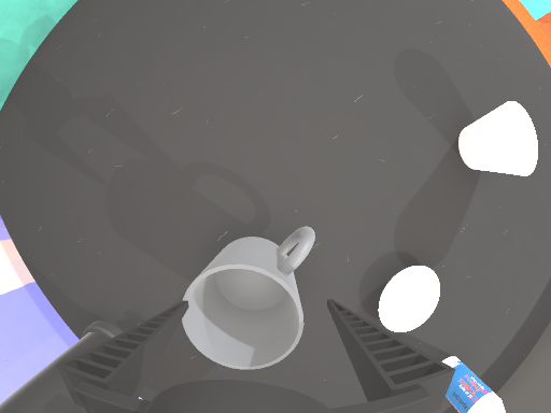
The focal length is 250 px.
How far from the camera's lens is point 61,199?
0.834ft

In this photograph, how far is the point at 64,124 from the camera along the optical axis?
0.817 ft

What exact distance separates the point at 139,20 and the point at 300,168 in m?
0.306

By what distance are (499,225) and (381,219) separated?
209mm

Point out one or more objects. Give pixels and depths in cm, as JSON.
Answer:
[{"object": "mug", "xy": [249, 302], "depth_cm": 25.7}, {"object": "bottle", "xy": [470, 392], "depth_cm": 18.6}, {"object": "bowl", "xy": [409, 299], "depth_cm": 25.7}, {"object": "cup", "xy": [490, 145], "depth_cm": 18.8}]

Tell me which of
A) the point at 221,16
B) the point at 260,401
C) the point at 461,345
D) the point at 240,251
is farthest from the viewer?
the point at 461,345

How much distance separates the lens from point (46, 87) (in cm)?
24.5

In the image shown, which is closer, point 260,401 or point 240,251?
point 260,401

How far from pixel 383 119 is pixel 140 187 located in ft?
0.933

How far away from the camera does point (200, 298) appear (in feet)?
0.642

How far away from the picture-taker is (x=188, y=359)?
0.870ft

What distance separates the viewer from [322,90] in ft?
0.817

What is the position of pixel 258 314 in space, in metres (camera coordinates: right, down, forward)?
(-0.018, 0.114, 0.247)

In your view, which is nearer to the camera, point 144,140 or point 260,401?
point 260,401

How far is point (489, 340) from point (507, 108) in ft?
1.190

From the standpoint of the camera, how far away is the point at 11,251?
37.5cm

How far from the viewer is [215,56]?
24.6 cm

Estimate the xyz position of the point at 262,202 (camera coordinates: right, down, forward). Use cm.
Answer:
(-1.4, -0.4, 25.5)
